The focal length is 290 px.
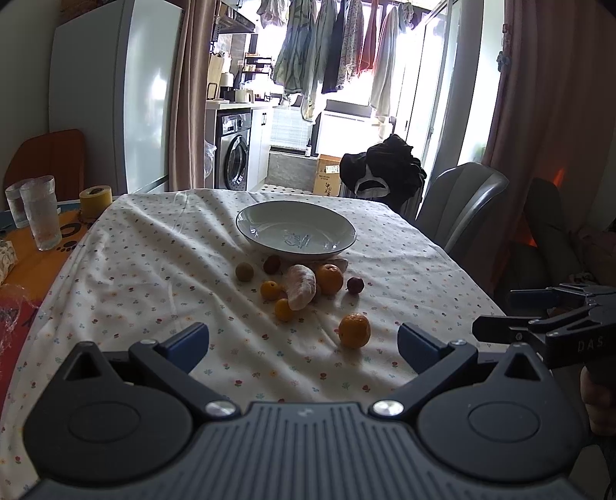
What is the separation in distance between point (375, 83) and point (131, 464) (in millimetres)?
2354

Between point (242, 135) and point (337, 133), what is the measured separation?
3.728 ft

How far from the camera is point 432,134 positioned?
1519 mm

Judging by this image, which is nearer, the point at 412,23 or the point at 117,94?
the point at 117,94

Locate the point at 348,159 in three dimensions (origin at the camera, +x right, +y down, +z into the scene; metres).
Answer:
(0.228, -0.495, 1.390)

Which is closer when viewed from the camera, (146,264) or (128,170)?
(146,264)

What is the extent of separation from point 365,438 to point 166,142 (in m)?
1.40

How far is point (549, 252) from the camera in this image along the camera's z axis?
105.9cm

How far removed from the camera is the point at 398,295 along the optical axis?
40.7cm

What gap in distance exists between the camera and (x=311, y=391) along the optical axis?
0.828 ft

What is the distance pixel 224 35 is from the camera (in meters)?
2.13

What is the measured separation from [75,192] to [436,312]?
1173 millimetres

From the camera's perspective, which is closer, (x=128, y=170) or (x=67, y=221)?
(x=67, y=221)

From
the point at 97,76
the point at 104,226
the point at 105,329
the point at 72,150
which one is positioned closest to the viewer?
the point at 105,329

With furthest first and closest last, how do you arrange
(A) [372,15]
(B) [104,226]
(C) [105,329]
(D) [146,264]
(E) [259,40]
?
(E) [259,40]
(A) [372,15]
(B) [104,226]
(D) [146,264]
(C) [105,329]

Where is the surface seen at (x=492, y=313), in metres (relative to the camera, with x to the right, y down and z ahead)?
(0.311, 0.093, 0.391)

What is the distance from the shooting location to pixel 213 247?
450 millimetres

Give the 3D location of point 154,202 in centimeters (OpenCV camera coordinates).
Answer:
(-33.9, -12.4, 58.3)

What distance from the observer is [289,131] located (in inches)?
111.04

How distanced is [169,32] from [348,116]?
2.06 metres

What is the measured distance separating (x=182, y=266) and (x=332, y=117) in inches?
107.83

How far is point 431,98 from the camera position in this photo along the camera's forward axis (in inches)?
59.13

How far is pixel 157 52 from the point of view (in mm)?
832
